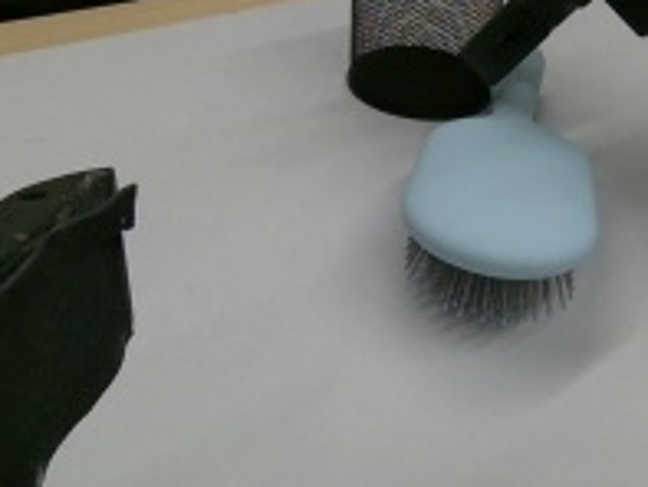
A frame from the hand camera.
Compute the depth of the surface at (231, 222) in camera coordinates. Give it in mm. 306 millimetres
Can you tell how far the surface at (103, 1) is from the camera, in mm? 2128 millimetres
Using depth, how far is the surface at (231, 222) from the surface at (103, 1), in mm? 2042 millimetres
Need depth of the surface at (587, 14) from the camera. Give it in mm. 530 millimetres
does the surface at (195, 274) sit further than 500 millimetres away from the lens nope
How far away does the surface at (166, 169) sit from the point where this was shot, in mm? 335 millimetres
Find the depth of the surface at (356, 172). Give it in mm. 340 millimetres
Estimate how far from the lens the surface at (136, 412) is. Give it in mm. 231 millimetres
